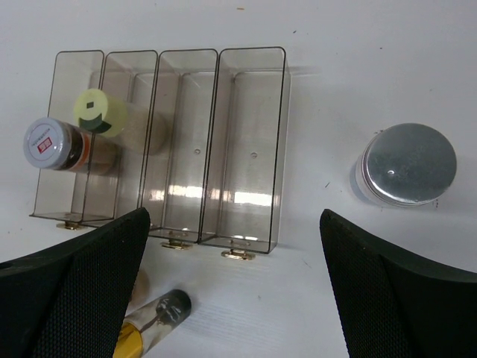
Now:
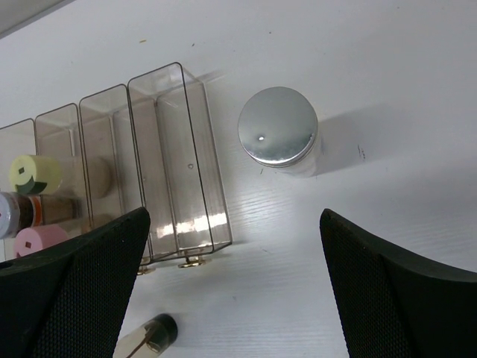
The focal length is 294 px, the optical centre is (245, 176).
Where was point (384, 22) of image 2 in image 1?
out of view
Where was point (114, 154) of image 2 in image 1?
[174, 115]
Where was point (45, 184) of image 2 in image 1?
[109, 126]
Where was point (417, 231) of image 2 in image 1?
hidden
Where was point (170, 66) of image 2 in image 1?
[273, 49]
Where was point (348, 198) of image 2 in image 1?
[407, 239]
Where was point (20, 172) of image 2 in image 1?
[88, 106]
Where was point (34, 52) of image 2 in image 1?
out of view
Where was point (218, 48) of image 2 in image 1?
[320, 45]
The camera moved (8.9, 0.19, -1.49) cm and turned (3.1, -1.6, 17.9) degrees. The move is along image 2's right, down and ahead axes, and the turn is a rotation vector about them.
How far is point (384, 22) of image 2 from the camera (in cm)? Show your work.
Match in image 1: out of view, so can't triangulate
Depth ≈ 33.4 cm
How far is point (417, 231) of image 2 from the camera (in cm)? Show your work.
Match in image 1: hidden, so can't triangulate
Depth ≈ 30.9 cm
